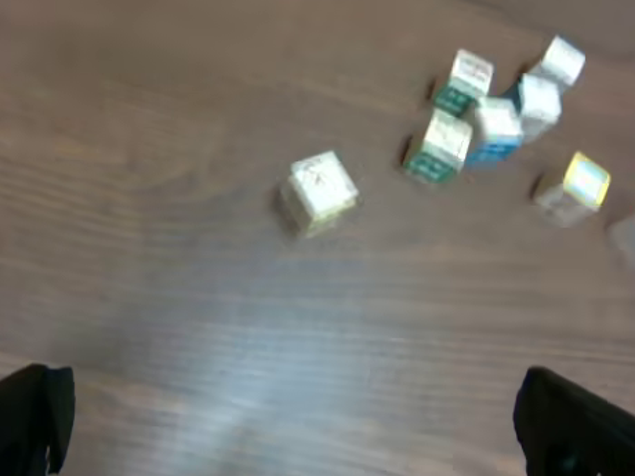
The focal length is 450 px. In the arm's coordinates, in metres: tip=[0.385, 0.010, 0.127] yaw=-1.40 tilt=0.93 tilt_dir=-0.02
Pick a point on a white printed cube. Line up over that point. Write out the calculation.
White printed cube: at (320, 193)
Spot straight below the gripper: (203, 424)
Offset right in the picture ≈ 0.052 m
Offset up in the picture ≈ 0.118 m
Picture right, in the arm's axes = (cos(yaw), sin(yaw)) = (cos(-1.40), sin(-1.40)) = (0.170, -0.985)
Picture up, in the arm's axes = (-sin(yaw), cos(yaw)) = (0.985, 0.170)
Move = offset right · picture right + offset up · picture up = 0.052 · (0.170, -0.985) + 0.118 · (0.985, 0.170) = (0.125, -0.031) m
Target = tip + move = (0.385, 0.010) + (0.125, -0.031) = (0.510, -0.021) m
Length of the move = √(0.125² + (-0.031)²) = 0.129 m
Lined up already (within 0.02 m)? 0.129 ≥ 0.02, so no
